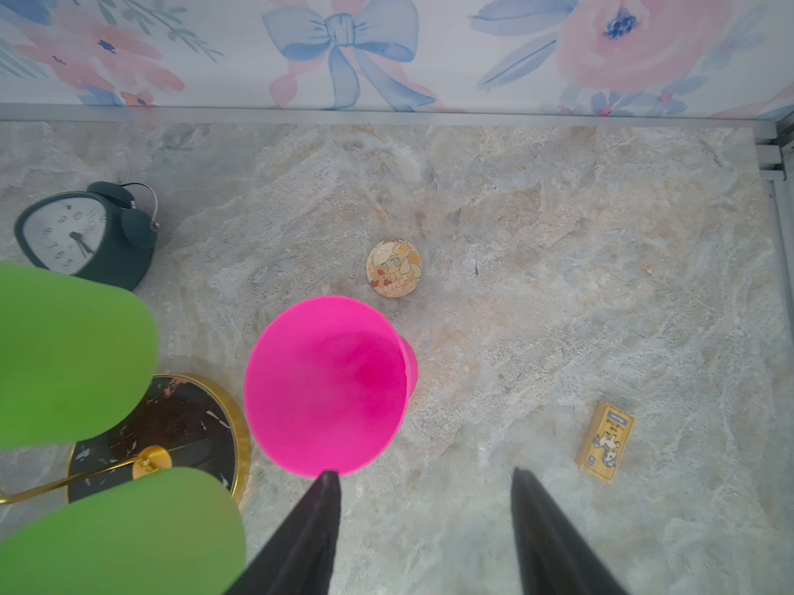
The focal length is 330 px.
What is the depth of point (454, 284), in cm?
34.4
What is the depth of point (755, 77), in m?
0.34
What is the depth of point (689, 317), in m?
0.33
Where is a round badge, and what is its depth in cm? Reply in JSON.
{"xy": [395, 266], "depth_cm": 34.0}
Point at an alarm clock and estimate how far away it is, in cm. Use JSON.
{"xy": [87, 234], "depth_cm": 30.4}
